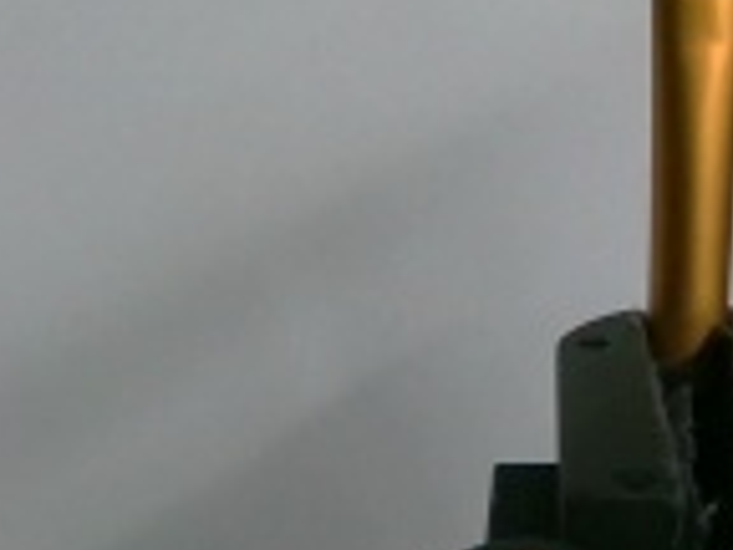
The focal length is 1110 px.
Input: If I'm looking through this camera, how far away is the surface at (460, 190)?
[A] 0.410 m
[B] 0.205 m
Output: [B]
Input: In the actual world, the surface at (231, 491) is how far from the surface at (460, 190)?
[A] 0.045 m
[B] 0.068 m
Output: [B]
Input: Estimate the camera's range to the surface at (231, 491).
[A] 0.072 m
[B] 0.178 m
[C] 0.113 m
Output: [B]
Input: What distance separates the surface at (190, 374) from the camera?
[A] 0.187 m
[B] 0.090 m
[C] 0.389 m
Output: [A]
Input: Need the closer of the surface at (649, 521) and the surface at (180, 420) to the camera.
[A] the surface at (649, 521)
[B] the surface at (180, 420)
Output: [A]
